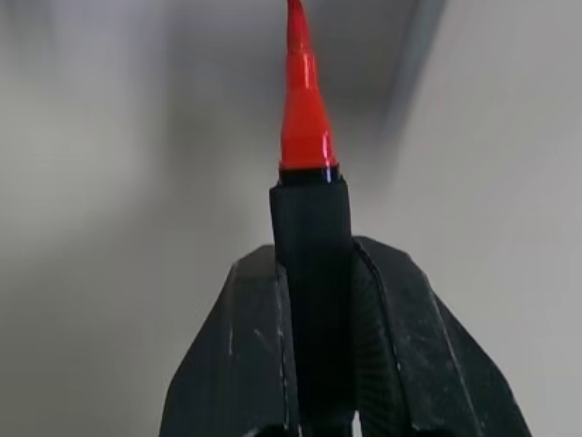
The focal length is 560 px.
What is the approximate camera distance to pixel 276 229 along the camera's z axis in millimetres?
89

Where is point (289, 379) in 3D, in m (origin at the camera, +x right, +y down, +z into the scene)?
(0.000, 0.019, 0.065)

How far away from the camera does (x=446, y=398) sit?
6.3 cm

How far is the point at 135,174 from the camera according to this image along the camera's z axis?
14.0 cm

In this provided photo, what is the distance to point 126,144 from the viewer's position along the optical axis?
5.57 inches

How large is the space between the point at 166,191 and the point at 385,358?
3.39 inches

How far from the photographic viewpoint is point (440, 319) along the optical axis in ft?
0.237

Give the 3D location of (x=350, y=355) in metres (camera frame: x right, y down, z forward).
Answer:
(0.009, 0.022, 0.089)

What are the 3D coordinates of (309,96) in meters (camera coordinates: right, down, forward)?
(0.003, -0.021, 0.095)

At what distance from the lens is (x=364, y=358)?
79mm

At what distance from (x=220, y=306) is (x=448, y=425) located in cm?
3.3

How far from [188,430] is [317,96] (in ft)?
0.191

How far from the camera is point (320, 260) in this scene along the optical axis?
88 mm

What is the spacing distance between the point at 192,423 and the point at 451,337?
3.3 centimetres

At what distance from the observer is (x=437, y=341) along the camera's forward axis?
69mm

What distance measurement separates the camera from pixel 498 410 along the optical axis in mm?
63
